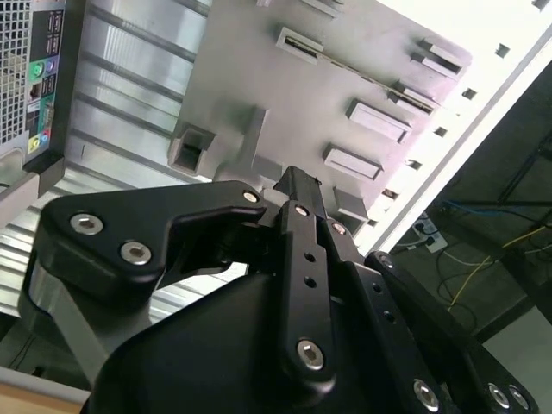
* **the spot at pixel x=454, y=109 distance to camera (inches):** 12.4
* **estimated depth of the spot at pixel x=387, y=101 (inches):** 12.1
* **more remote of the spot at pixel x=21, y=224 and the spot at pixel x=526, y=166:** spot at pixel x=526, y=166
